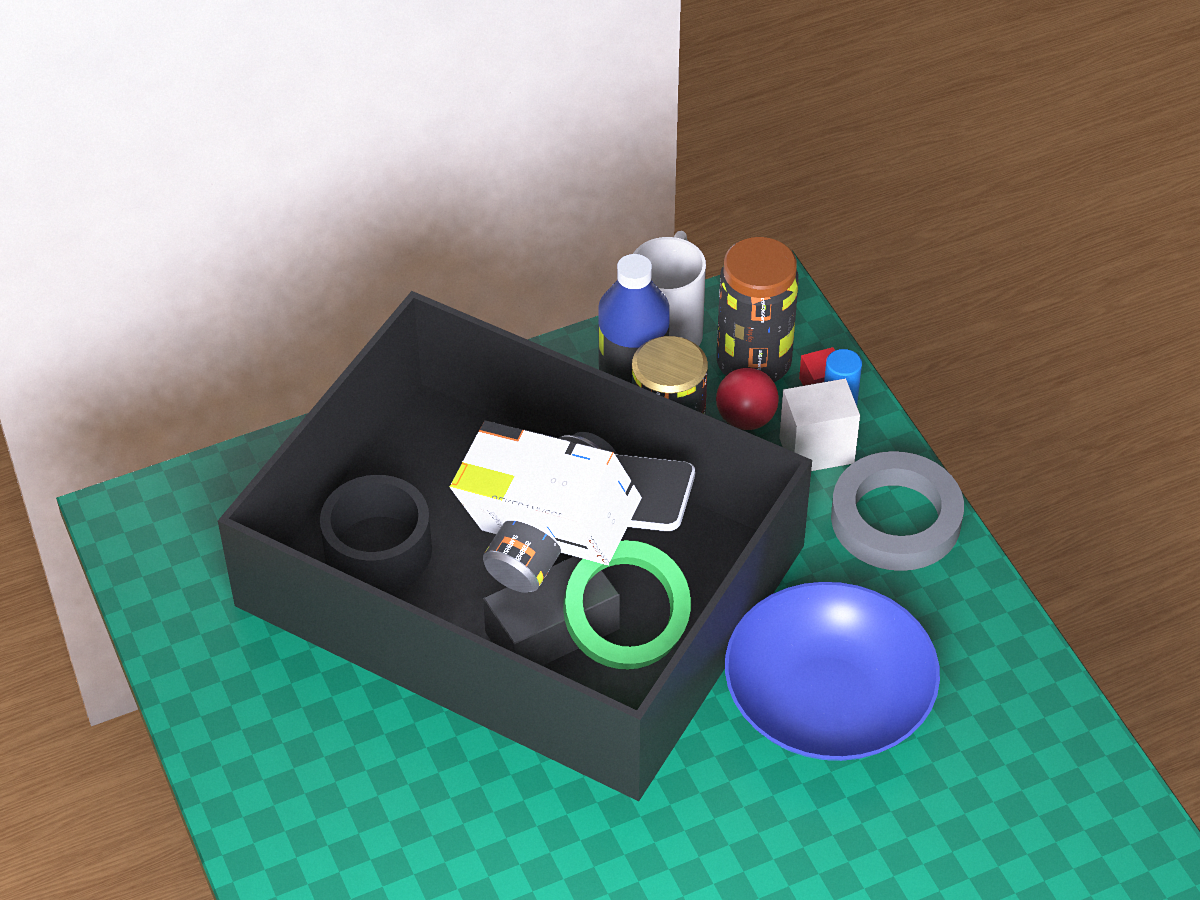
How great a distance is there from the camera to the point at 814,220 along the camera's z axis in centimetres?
349.0

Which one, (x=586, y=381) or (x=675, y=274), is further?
(x=675, y=274)

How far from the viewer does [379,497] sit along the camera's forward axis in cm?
216.7

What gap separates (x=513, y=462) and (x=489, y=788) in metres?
0.267

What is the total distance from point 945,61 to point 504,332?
171.6 centimetres

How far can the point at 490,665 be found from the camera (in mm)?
1972

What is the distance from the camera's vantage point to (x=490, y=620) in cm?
207.6

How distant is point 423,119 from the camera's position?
2.462 m

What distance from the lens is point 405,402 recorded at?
7.452 feet

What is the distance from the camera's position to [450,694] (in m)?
2.041

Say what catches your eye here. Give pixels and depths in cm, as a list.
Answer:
- block [820,423]: 217.4 cm

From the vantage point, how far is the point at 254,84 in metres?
2.335

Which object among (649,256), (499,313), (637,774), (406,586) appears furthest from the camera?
(499,313)

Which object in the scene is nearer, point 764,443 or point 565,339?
point 764,443

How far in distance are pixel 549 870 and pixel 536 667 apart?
0.165m

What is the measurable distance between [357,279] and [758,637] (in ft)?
2.376

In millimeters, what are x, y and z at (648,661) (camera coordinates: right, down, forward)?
(40, 174, 2030)

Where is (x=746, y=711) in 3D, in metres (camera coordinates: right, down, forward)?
(0.120, 0.215, 2.021)
